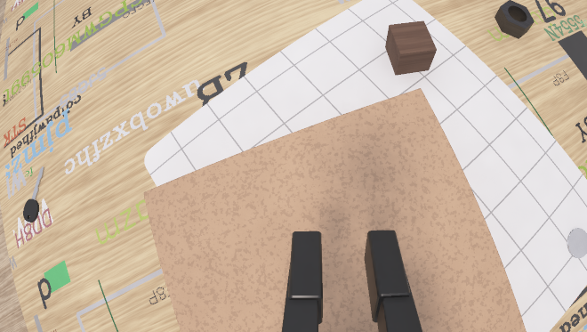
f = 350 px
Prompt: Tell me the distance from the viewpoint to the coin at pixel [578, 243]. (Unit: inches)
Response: roughly 8.2 inches

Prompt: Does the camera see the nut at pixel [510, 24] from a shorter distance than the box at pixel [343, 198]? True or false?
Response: false

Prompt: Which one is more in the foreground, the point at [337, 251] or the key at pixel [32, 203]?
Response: the point at [337, 251]

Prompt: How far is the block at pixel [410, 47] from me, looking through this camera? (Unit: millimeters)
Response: roughly 245 millimeters

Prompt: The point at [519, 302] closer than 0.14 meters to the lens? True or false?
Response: false

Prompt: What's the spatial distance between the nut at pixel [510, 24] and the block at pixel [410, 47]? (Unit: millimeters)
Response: roughly 119 millimeters

